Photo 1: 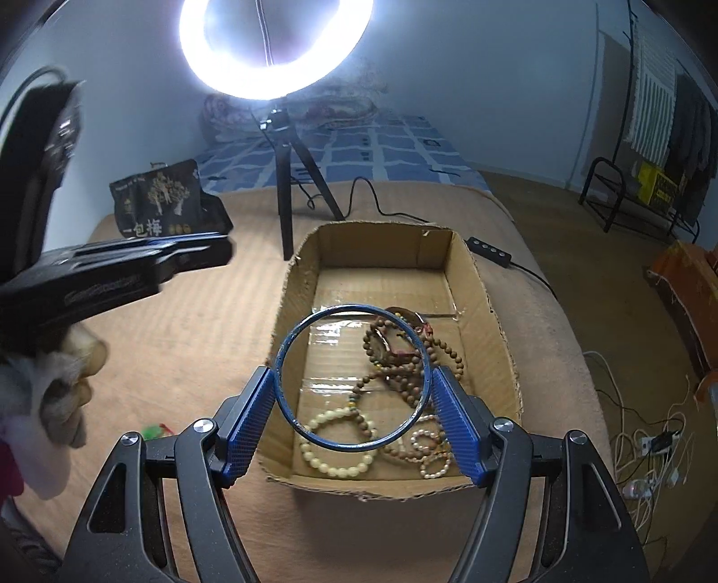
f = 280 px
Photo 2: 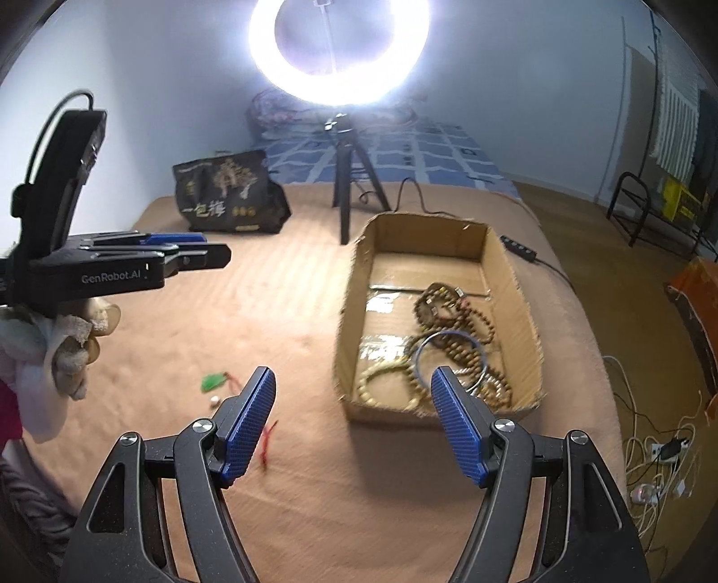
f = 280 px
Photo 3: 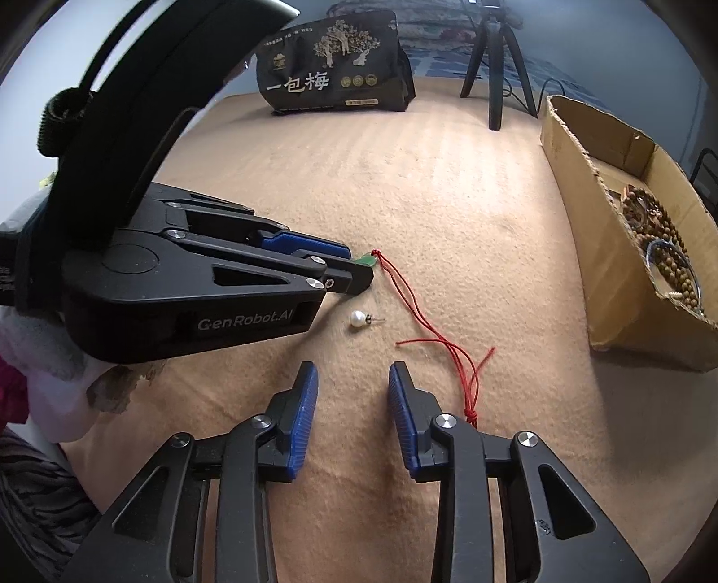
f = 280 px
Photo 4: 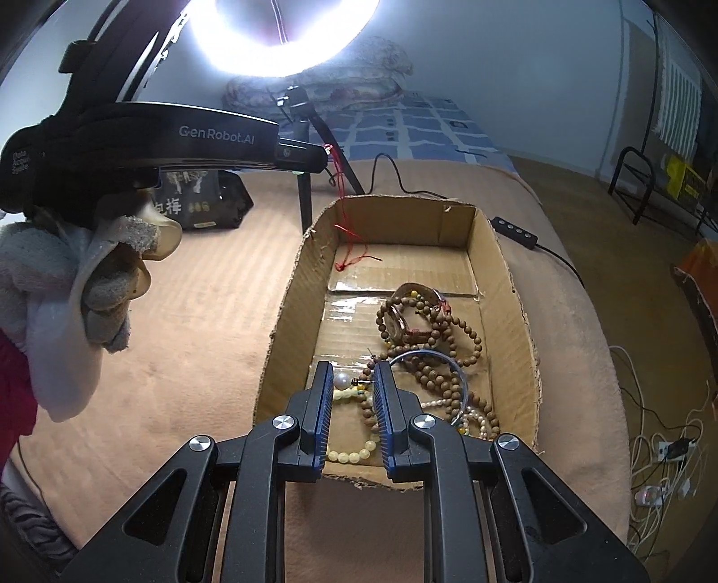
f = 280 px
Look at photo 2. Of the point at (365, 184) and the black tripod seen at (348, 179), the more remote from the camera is the point at (365, 184).
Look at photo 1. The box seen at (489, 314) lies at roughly 214 millimetres from the camera.
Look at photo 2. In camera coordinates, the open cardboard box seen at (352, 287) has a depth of 274 millimetres.
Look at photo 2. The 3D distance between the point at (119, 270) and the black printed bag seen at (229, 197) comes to 385 millimetres.
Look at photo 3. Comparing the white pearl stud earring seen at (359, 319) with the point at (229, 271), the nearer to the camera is the point at (229, 271).
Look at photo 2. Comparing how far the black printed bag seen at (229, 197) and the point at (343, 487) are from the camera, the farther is the black printed bag seen at (229, 197).
